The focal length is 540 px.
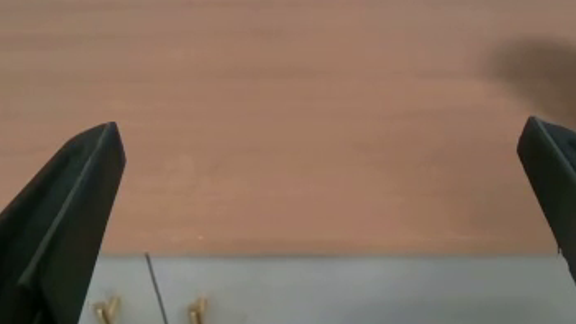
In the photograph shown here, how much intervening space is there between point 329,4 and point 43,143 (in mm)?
443

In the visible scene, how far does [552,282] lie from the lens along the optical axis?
44.6 cm

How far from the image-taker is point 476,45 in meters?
0.654

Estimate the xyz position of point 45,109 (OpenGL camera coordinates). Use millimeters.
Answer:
(-256, 55, -561)

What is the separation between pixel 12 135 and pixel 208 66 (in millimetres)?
221

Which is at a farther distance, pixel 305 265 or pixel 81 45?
pixel 81 45

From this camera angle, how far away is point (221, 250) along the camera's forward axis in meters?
0.404

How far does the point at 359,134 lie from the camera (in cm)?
51.1

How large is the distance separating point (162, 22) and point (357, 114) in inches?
13.35

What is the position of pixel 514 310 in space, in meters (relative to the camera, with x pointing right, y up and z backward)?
(0.199, -0.131, -0.472)

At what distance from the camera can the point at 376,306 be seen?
46.8 centimetres

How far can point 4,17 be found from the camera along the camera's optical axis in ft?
2.487

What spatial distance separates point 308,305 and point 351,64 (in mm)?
286

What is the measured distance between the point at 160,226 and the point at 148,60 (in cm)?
28.9

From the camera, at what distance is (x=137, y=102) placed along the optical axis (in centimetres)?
56.5

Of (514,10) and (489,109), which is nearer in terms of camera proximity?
(489,109)

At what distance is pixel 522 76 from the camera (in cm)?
59.3

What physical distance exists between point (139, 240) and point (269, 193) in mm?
111

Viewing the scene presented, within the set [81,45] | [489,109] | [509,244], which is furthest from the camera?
[81,45]

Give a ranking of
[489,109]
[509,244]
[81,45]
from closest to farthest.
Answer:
[509,244], [489,109], [81,45]

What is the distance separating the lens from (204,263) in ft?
1.400

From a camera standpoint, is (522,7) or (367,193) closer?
(367,193)

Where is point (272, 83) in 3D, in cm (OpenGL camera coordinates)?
(-1.8, 8.6, -59.2)
